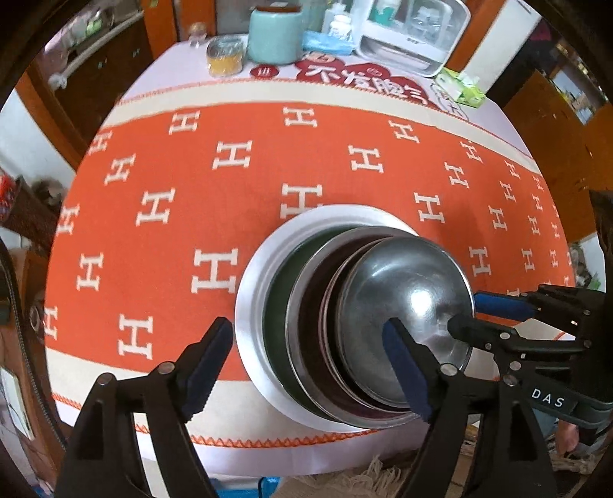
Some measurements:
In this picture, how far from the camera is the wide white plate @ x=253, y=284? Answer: around 8.0 in
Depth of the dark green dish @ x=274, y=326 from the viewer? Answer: around 7.7 in
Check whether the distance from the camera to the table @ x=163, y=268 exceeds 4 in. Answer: yes
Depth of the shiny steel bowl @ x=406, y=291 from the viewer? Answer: around 5.7 in
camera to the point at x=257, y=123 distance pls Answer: around 11.3 in
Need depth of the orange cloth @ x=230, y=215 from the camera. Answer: around 9.4 in
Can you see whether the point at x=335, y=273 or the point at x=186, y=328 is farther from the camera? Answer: the point at x=186, y=328
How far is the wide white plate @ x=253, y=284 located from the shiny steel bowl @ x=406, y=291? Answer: around 5.0 in
